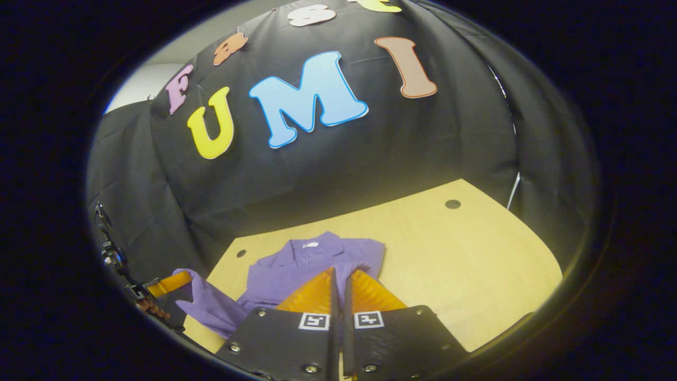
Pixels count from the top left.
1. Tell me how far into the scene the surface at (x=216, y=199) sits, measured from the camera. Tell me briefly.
Its depth is about 616 millimeters.
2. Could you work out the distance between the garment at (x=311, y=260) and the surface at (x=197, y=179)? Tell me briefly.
Looks like 655 millimeters.
